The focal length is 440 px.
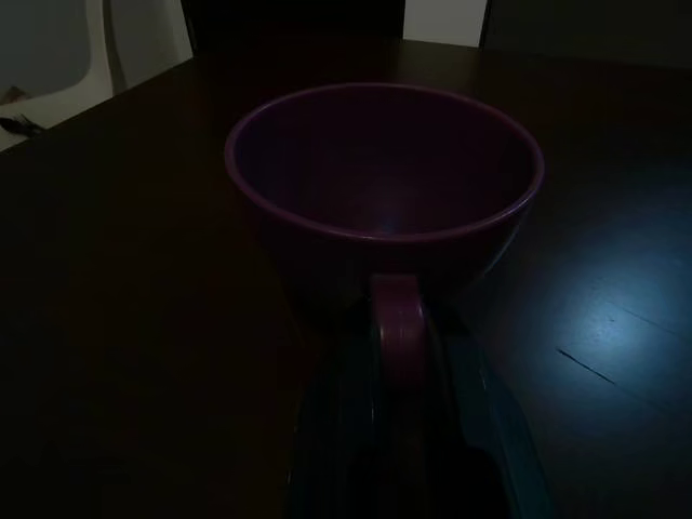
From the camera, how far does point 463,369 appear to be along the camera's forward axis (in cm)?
7.5

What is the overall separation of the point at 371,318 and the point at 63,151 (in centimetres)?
28.0

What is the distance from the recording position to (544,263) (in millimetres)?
199

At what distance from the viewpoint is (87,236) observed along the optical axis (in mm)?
210

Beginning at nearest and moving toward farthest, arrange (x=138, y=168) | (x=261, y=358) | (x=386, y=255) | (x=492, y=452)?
(x=492, y=452) < (x=386, y=255) < (x=261, y=358) < (x=138, y=168)

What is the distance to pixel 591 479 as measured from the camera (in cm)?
12.3

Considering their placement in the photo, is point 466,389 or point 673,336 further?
point 673,336

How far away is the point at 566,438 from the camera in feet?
0.433

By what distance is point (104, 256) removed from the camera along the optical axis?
199 millimetres

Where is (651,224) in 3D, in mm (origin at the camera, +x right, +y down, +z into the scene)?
(156, -15, 224)

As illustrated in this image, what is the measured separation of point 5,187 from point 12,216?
0.037 meters

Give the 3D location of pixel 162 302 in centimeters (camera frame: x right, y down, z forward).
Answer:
(-7.5, 1.9, 17.6)

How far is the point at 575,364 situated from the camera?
0.500ft

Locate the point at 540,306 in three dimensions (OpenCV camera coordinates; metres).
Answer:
(0.077, 0.021, 0.176)

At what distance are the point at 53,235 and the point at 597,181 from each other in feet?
0.996

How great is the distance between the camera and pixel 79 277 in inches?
7.39

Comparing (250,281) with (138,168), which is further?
(138,168)

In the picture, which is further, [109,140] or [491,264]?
[109,140]

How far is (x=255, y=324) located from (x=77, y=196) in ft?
0.486

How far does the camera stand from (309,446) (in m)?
0.066

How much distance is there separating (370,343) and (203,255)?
13.9 centimetres

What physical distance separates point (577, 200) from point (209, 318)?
208 mm

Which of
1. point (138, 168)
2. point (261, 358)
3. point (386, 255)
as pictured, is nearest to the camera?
point (386, 255)
